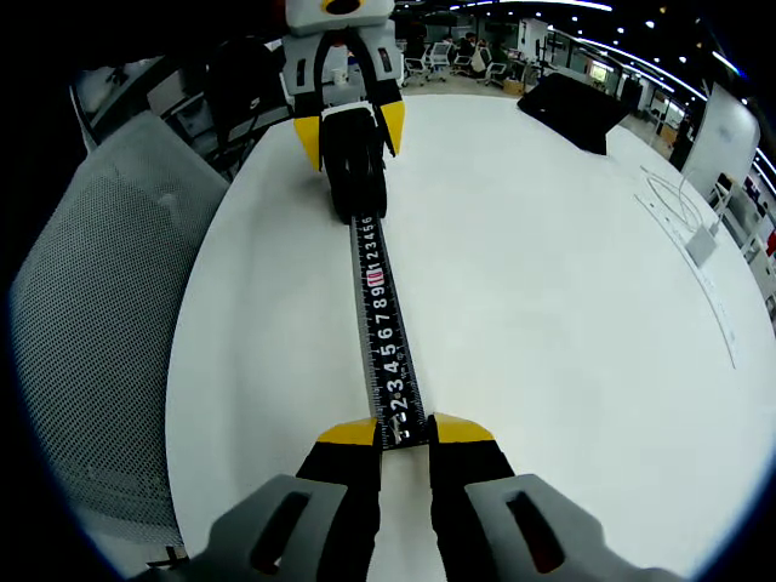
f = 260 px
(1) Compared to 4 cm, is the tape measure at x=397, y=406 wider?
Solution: No.
